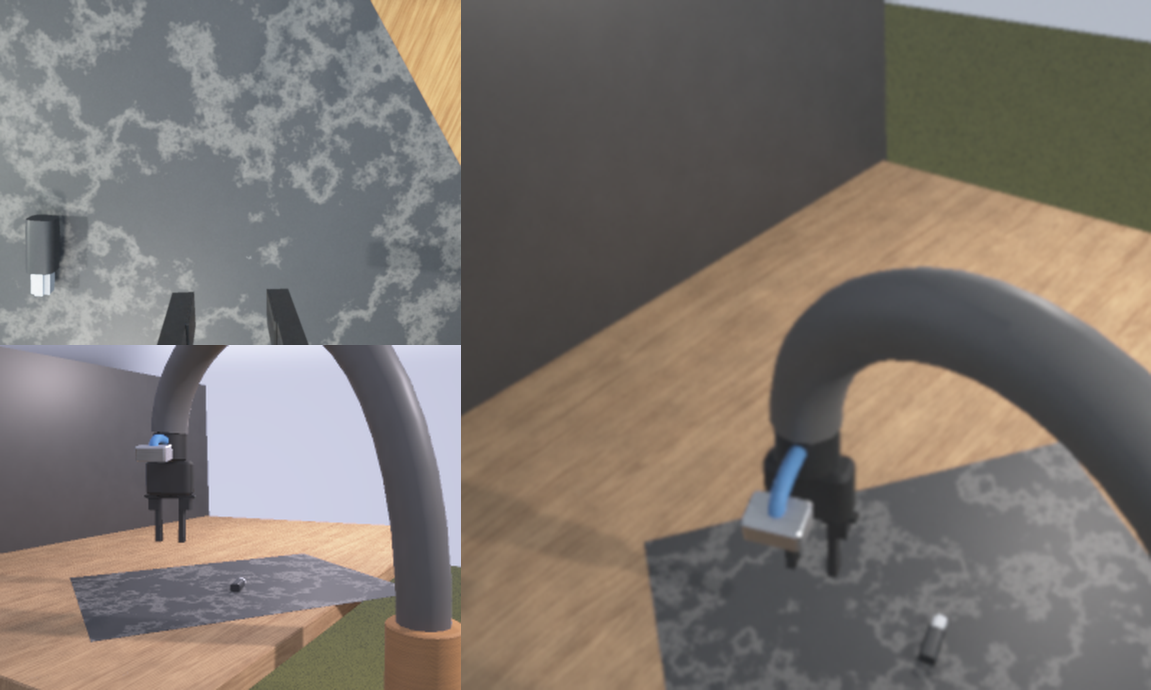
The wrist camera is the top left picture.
The depth of the plug at 42,251 is 208 mm.
The photo places the spot at 316,120 at a depth of 218 mm.
From the lens, the spot at 384,113 is about 219 mm away.
